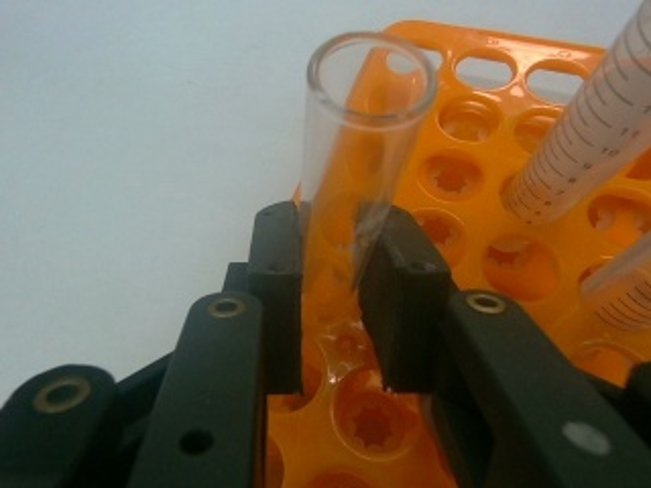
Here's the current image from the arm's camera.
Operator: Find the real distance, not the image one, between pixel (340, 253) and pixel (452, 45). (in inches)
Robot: 4.1 inches
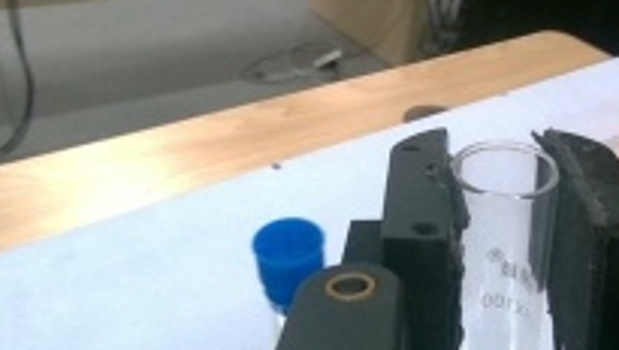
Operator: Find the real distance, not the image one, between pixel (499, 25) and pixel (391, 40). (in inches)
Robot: 21.9 inches
